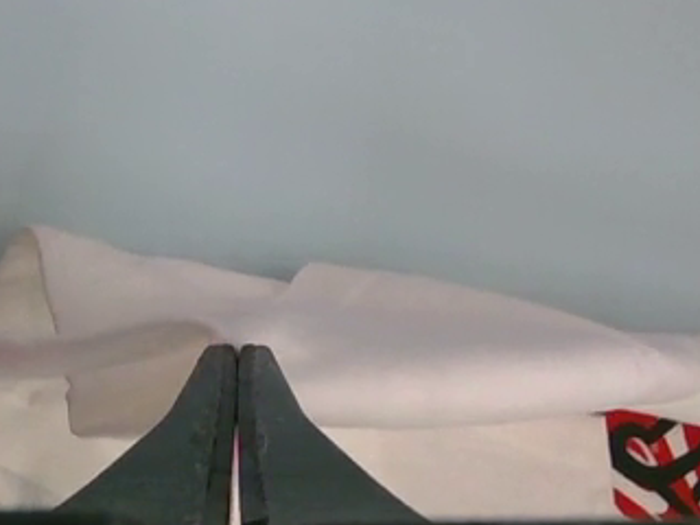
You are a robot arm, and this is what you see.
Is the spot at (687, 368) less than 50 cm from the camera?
yes
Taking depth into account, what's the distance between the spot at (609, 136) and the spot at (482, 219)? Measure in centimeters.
Roughly 9.0 cm in a straight line.
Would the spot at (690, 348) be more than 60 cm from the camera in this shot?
no
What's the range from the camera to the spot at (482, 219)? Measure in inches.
Somewhere near 15.9 in.
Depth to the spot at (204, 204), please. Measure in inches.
Looks like 14.0 in.
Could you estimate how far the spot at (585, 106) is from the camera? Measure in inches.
About 17.5 in.
